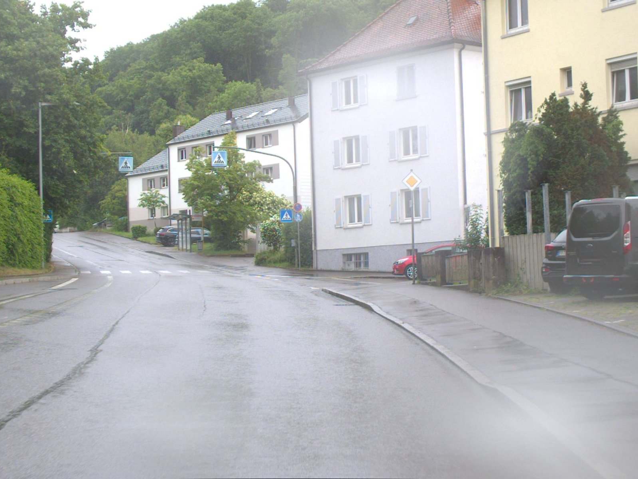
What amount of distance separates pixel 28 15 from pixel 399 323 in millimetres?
51152

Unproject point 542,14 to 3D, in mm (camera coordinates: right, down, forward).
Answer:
(6446, -6429, 39469)

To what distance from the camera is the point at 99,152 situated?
230ft

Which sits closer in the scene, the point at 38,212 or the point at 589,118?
the point at 589,118

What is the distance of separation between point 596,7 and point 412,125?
938 inches

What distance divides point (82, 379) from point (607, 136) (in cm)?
2192

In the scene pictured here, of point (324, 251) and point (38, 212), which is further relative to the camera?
point (324, 251)

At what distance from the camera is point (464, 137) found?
5881 centimetres

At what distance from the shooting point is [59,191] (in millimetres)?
71329

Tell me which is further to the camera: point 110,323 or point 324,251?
point 324,251

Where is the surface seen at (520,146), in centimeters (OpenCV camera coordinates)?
(504, -230, 3418)

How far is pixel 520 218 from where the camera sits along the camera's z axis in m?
34.5

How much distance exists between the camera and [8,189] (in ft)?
171

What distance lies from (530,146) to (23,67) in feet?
125

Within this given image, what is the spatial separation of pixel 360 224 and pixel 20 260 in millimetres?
16228

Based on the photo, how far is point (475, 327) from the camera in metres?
20.6

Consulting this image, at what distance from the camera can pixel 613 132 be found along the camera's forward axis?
33644mm

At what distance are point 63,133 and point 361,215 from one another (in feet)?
49.0

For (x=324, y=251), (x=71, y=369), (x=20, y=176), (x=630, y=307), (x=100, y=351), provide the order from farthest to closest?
(x=324, y=251)
(x=20, y=176)
(x=630, y=307)
(x=100, y=351)
(x=71, y=369)

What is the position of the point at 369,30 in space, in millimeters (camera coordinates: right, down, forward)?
(2437, -9977, 65777)

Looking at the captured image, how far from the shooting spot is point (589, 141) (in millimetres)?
32937

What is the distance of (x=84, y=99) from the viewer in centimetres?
6516

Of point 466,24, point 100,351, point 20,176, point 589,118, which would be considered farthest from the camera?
point 466,24
